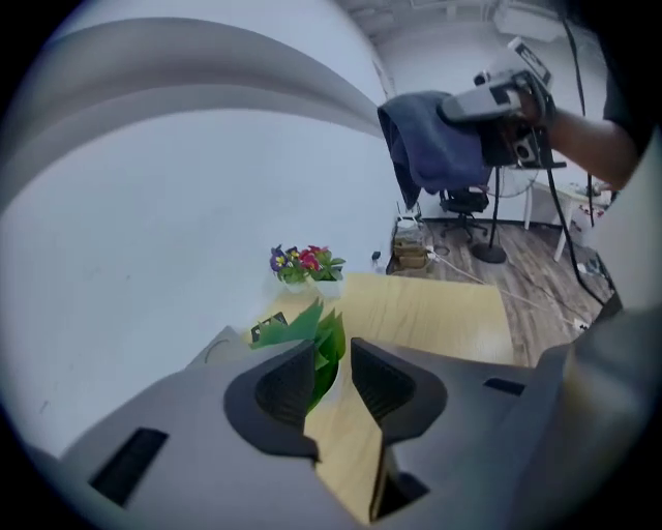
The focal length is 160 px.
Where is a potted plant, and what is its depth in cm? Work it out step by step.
Position in the image: (325, 269)
Opposite edges: (313, 245), (341, 291)
Size in the image = sqrt((341 - 313)^2 + (291 - 245)^2) = 54 px
Actual size: about 14.1 cm
Distance = focal length * actual size / size in the image = 160 * 14.1 / 54 = 41.8 cm
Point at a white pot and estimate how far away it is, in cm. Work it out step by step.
Position in the image: (329, 290)
Opposite edges: (319, 289), (344, 288)
Size in the image = sqrt((344 - 319)^2 + (289 - 288)^2) = 25 px
Actual size: about 6.7 cm
Distance = focal length * actual size / size in the image = 160 * 6.7 / 25 = 42.9 cm
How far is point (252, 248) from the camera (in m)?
0.42
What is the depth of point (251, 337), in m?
0.38
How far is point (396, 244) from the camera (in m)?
1.62
